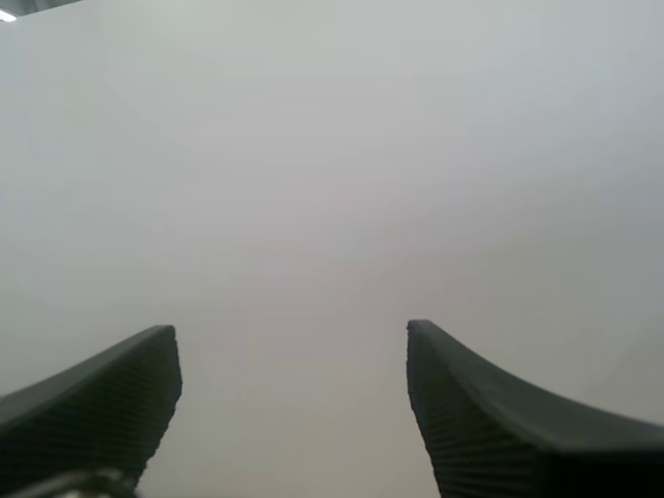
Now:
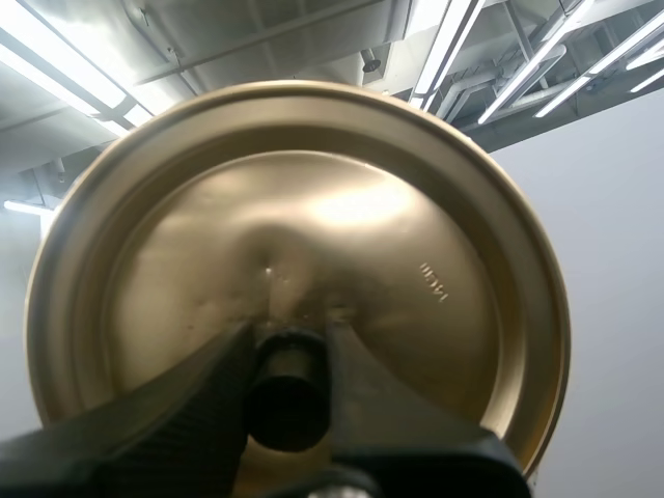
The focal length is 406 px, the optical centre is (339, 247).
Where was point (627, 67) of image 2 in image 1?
out of view
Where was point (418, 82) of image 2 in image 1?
out of view
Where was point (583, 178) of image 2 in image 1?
out of view
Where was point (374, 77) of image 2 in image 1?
out of view
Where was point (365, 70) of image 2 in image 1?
out of view
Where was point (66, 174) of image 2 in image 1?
out of view
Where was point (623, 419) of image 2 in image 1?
[638, 236]
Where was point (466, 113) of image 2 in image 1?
out of view
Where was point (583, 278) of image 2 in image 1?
[648, 60]
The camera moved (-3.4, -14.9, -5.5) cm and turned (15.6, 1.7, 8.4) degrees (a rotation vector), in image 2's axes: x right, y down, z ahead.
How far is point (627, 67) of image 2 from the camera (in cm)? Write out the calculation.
Match in image 1: out of view, so can't triangulate
Depth ≈ 476.6 cm
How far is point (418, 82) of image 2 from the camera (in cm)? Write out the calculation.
Match in image 1: out of view, so can't triangulate
Depth ≈ 298.8 cm
